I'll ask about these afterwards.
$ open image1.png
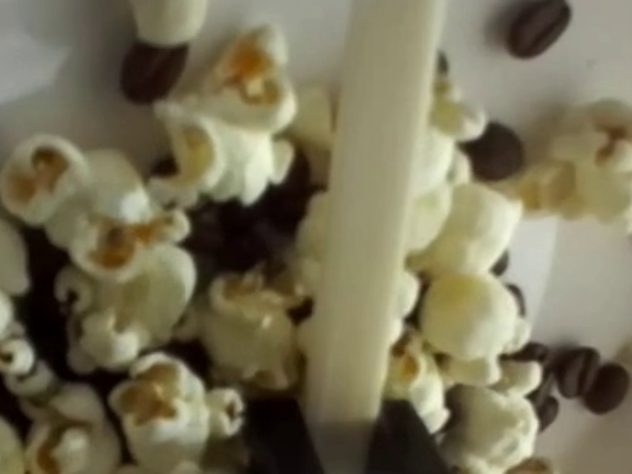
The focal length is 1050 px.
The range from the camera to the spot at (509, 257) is 19.0 cm.
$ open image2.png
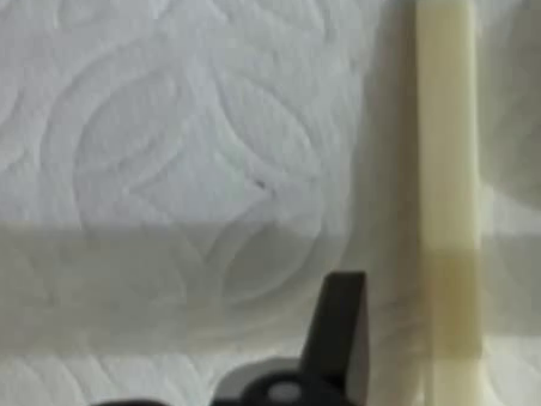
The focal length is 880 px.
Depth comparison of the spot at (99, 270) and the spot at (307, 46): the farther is the spot at (99, 270).
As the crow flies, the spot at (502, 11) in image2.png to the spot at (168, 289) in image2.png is 8.5 cm.
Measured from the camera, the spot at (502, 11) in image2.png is 14.9 cm away.
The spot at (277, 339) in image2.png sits 18.1 cm from the camera.
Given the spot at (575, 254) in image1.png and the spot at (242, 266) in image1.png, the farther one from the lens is the spot at (575, 254) in image1.png.
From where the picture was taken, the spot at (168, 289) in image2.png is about 18.1 cm away.
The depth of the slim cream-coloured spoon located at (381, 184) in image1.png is 14.1 cm.
